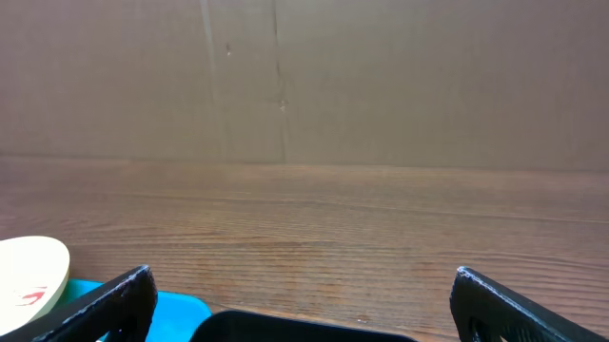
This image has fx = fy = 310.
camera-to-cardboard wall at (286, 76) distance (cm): 60
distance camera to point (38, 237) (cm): 38
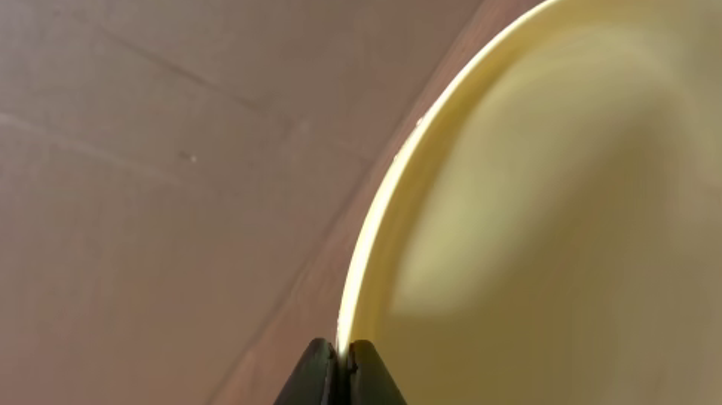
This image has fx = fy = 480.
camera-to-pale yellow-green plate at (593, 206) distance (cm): 16
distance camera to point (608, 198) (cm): 16
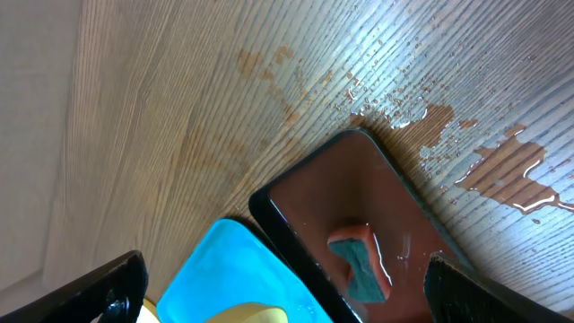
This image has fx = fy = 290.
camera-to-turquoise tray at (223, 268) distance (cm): 50
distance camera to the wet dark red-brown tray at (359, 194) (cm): 34
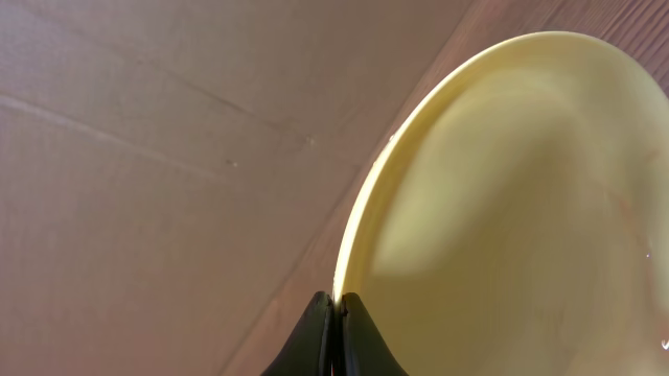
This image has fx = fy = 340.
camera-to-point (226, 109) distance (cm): 56
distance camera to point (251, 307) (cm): 83
